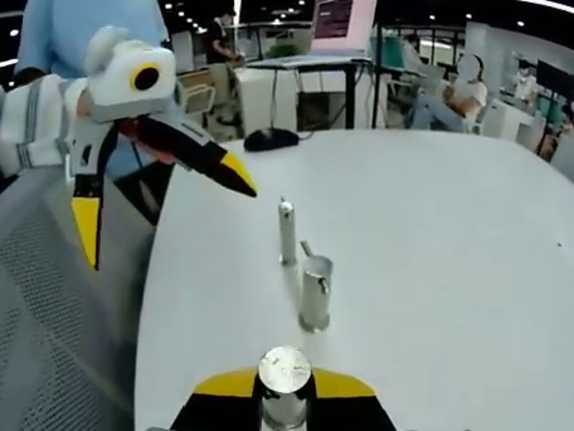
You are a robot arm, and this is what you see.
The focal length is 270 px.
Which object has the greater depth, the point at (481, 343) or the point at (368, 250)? The more distant is the point at (368, 250).
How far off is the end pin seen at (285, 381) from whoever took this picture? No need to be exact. I'd say 8 cm.
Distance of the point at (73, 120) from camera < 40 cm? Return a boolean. true
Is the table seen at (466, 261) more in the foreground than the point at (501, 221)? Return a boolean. true
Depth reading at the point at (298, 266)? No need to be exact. Estimated at 25 cm.
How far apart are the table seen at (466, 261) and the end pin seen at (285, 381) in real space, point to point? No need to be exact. My estimate is 26 cm.
